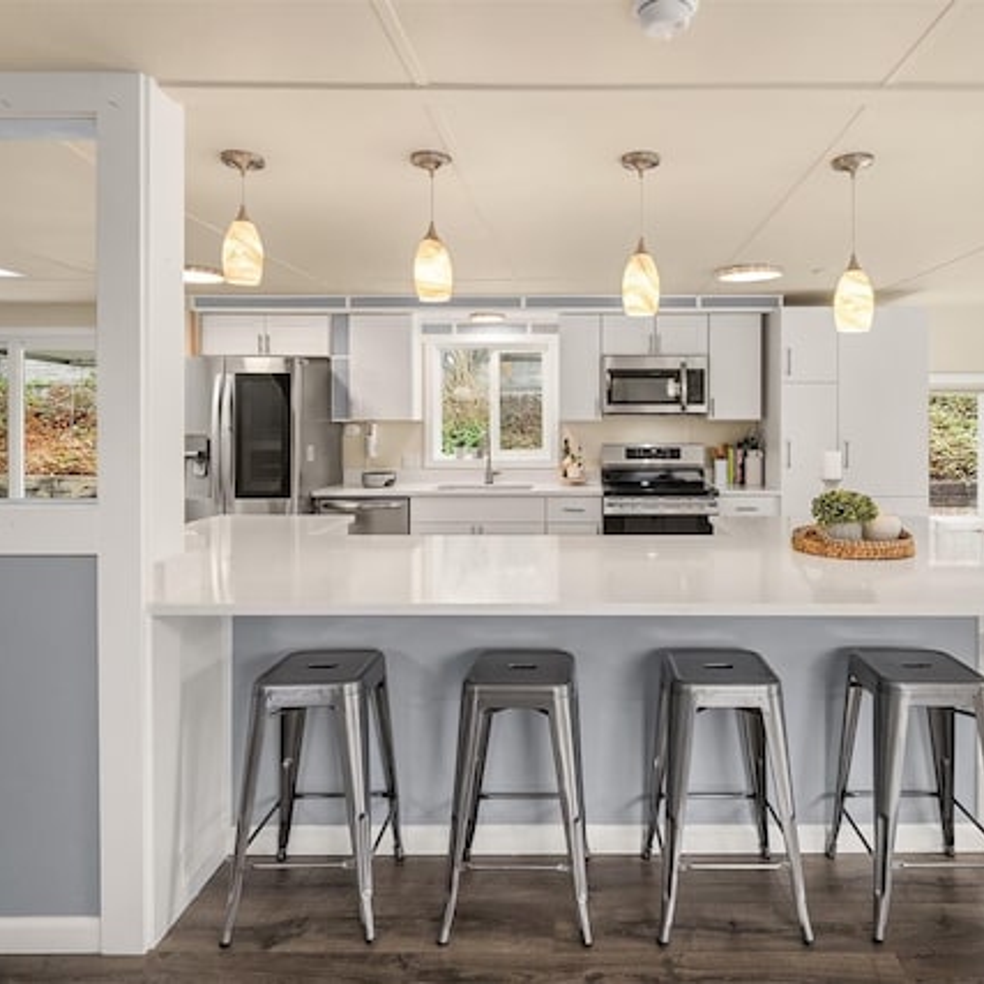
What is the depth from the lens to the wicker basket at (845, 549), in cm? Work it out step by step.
Edges: (791, 540), (915, 547)
Actual size across the line of sight: about 38.9 cm
Size in pixels = sqrt((915 - 791)^2 + (547 - 540)^2) = 124 px
Focal length: about 870 px
Depth = focal length * actual size / size in pixels = 870 * 38.9 / 124 = 272.9 cm
